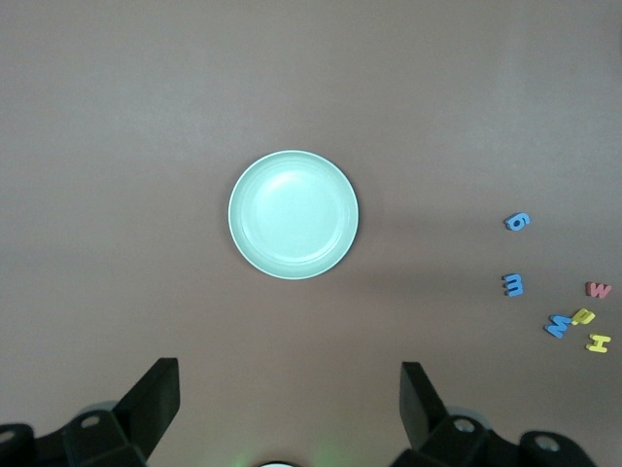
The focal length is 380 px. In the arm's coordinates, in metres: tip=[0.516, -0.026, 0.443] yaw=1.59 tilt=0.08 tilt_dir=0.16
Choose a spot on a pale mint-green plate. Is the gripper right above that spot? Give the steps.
Pale mint-green plate: at (293, 204)
Going straight down, the gripper lands at: (304, 231)
Error right in the picture ≈ -0.017 m
Error up in the picture ≈ 0.043 m
Picture right, in the arm's axes = (cos(yaw), sin(yaw)) = (cos(1.59), sin(1.59)) = (-0.019, 1.000)
Picture up, in the arm's axes = (-sin(yaw), cos(yaw)) = (-1.000, -0.019)
Move = error right × picture right + error up × picture up = -0.017 × (-0.019, 1.000) + 0.043 × (-1.000, -0.019) = (-0.043, -0.018) m
Goal = tip + move = (0.516, -0.026) + (-0.043, -0.018) = (0.473, -0.044) m
Distance to move = √((-0.043)² + (-0.018)²) = 0.047 m
Lined up (within 0.02 m)? 0.047 ≥ 0.02, so no
